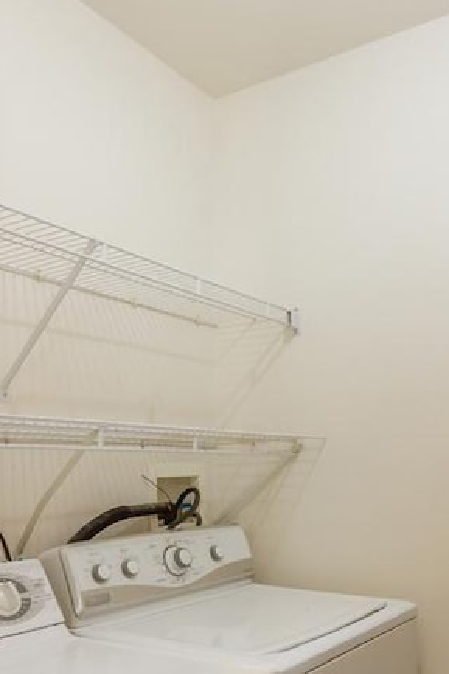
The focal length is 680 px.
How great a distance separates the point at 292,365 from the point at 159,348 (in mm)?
433

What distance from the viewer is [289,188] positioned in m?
2.35

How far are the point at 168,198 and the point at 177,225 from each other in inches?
3.5

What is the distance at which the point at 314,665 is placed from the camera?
4.11ft

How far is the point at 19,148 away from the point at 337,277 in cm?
94

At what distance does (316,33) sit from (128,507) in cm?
152

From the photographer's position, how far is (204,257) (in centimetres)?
248

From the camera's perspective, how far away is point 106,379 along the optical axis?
2044 millimetres

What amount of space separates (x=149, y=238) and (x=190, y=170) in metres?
0.35

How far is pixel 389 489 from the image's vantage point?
75.1 inches

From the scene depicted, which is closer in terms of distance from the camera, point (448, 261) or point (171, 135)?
point (448, 261)

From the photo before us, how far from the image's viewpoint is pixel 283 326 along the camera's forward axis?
2.25 m

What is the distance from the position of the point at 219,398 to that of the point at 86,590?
3.23ft

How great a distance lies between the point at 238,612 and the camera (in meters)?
1.66

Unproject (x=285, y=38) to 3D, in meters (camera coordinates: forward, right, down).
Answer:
(2.28, 0.20, -0.88)

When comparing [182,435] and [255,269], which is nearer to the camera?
[182,435]

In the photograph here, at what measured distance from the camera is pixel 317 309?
2187 mm

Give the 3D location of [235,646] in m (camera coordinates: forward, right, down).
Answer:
(1.30, 0.02, 0.63)

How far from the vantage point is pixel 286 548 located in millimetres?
2088

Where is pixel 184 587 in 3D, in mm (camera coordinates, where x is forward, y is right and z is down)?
(1805, -115, 698)
